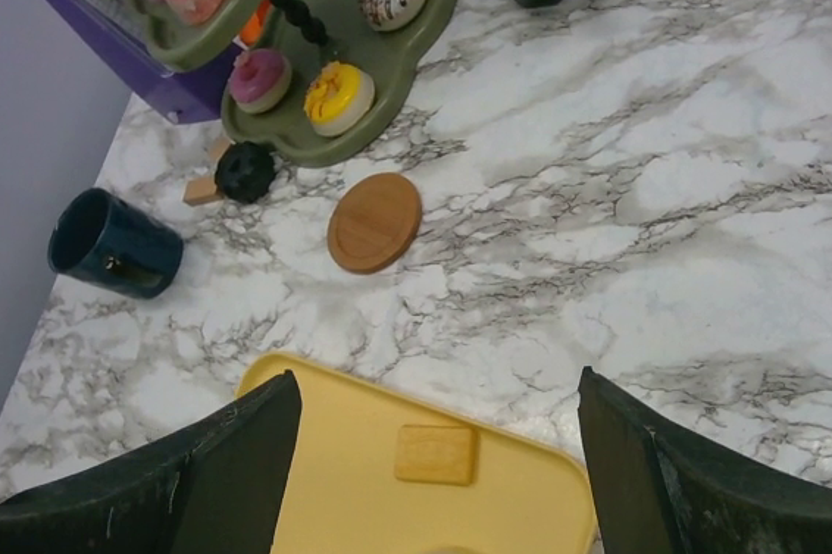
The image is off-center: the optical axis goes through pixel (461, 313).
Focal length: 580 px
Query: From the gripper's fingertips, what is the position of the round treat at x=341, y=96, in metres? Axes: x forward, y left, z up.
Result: (0.358, 0.099, 0.211)
